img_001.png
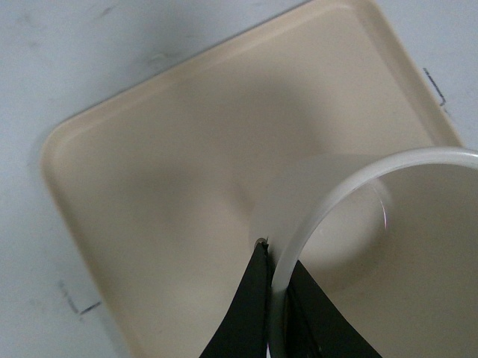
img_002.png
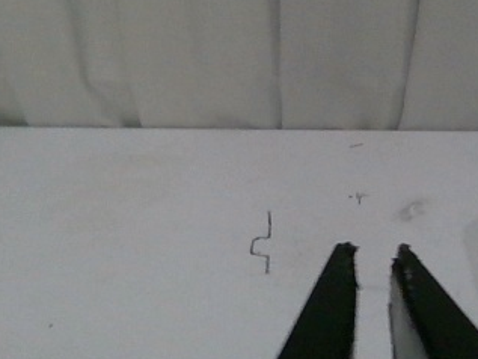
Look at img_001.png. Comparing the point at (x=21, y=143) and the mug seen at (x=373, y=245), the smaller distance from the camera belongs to the mug seen at (x=373, y=245).
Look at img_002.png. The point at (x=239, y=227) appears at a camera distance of 506 millimeters.
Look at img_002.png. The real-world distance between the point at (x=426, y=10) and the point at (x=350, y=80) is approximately 100 millimeters.
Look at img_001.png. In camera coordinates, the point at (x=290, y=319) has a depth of 76 millimeters.
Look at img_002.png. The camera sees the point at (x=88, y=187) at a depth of 564 millimeters.
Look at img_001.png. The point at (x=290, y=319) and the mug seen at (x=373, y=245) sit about 112 millimeters from each other.
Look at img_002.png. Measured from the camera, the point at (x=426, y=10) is 499 millimeters away.
